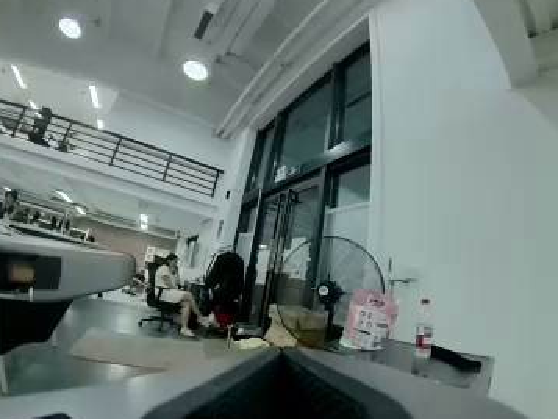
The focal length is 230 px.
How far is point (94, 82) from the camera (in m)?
3.804
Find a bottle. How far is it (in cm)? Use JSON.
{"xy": [422, 332], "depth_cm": 79.8}
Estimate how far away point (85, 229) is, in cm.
524.5
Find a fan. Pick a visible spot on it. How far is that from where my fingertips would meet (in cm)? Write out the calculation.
Where the fingertips would meet: at (273, 344), depth: about 10.7 cm
Fan: at (305, 318), depth: about 190.1 cm
Ahead = object depth - fingertip depth = 190.1 - 10.7 = 179.4 cm
Right of the fingertips: about 15.4 cm
Down from the fingertips: about 65.6 cm
Straight-line distance = sqrt(ahead^2 + right^2 + down^2) = sqrt(179.4^2 + 15.4^2 + 65.6^2) = 191.6 cm
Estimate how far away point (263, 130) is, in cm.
505.4
